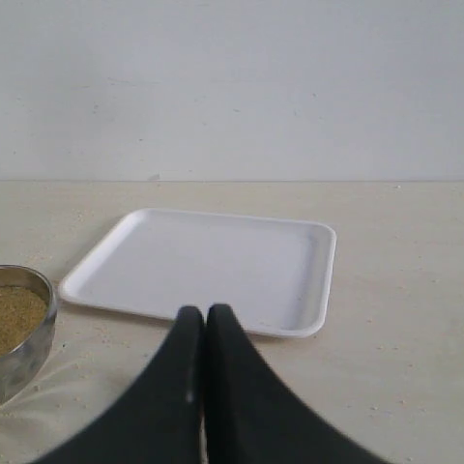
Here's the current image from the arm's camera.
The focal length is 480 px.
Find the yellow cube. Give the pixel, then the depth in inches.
I don't see any yellow cube in this image.
